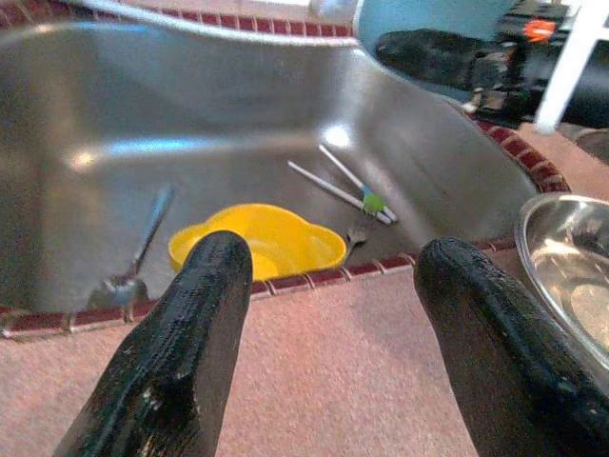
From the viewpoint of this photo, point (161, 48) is thirty-eight centimetres away.
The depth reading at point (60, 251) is thirty-two centimetres.
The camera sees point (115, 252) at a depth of thirty-five centimetres.
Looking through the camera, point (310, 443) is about thirteen centimetres away.
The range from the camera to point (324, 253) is thirty-four centimetres.
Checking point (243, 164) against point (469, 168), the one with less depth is point (469, 168).
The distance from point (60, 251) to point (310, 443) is twenty-eight centimetres.
